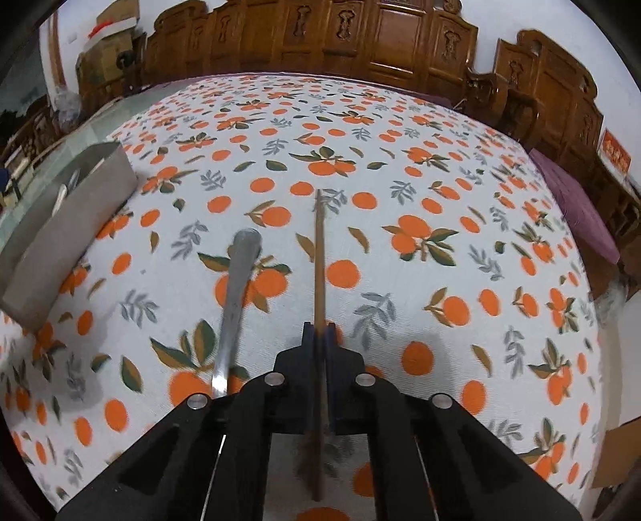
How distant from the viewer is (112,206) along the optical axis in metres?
0.173

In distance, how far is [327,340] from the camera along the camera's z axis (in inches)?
4.26

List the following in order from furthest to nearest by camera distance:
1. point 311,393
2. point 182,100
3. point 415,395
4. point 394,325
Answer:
1. point 182,100
2. point 394,325
3. point 415,395
4. point 311,393

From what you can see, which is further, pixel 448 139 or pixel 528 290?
pixel 448 139

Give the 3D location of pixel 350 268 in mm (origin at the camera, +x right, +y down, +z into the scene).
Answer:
(20, -1, 155)

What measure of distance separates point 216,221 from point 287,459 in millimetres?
163

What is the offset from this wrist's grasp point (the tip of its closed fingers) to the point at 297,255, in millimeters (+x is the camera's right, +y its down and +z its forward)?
(-15, -46, 29)

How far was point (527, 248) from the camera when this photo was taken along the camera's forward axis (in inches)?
7.01

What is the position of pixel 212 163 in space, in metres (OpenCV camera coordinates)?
(-0.108, -0.109, 0.218)

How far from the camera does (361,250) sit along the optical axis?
16.3 cm

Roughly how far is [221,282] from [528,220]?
0.314 m

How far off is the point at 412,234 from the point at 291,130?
19.6 cm

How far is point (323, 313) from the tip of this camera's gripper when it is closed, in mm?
14

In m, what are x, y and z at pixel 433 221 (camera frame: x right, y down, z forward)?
(0.094, -0.040, 0.184)

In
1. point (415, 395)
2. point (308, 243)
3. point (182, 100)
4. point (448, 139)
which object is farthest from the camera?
point (182, 100)

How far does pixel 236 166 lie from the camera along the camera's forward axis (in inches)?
8.43

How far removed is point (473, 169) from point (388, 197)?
0.158 m

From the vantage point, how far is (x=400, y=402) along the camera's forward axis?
0.067 metres

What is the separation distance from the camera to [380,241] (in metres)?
0.169

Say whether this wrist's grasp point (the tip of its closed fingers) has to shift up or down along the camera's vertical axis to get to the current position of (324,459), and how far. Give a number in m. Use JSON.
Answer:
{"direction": "down", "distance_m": 0.054}

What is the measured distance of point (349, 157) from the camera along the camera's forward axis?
0.752 ft

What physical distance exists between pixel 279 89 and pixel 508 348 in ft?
1.668

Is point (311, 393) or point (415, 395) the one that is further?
point (415, 395)

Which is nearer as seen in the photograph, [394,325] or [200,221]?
[394,325]

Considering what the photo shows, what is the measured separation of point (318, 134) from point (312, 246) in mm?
169

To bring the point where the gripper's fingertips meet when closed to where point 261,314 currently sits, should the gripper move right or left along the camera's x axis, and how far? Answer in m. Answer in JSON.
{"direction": "left", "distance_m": 0.033}

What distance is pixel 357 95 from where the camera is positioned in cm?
36.7
